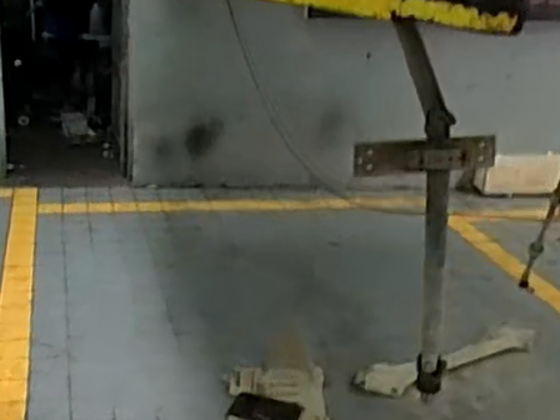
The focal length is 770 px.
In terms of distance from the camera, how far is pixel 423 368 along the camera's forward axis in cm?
238.4

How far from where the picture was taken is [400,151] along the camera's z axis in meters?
2.279

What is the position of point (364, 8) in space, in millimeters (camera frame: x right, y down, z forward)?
(98, -241, 970)

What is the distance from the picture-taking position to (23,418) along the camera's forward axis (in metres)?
2.704

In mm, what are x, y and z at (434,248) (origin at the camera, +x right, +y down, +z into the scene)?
(436, 115, 2281)

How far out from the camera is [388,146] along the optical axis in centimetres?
230.1

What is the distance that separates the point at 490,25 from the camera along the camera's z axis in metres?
0.889

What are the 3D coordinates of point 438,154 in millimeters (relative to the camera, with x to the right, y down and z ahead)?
(439, -152, 2276)

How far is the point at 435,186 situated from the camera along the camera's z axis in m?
2.303

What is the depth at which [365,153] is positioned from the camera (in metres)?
2.303

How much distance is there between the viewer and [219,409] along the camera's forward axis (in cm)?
279.9

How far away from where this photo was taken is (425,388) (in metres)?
2.449
